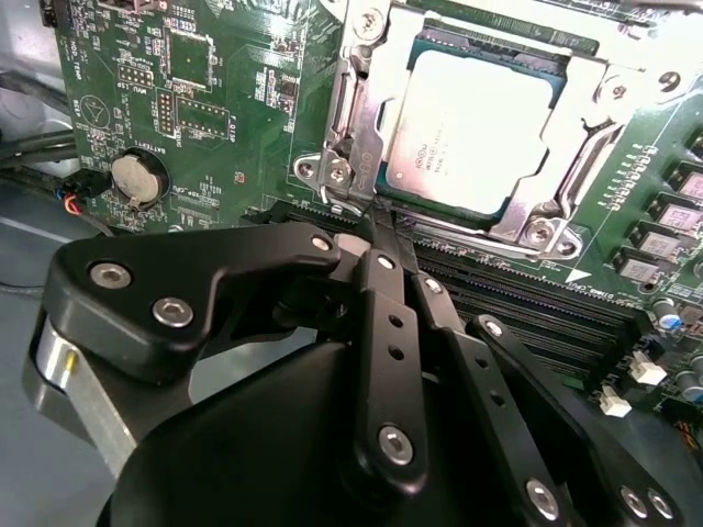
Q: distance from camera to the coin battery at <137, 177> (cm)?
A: Maybe 16.8 cm.
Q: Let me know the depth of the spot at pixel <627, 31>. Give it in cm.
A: Somewhere near 11.0 cm.
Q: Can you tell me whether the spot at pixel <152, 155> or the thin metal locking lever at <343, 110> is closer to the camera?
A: Should be the thin metal locking lever at <343, 110>.
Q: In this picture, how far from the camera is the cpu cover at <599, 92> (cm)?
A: Roughly 11.6 cm from the viewpoint.
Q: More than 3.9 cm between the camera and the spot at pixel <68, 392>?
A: Yes
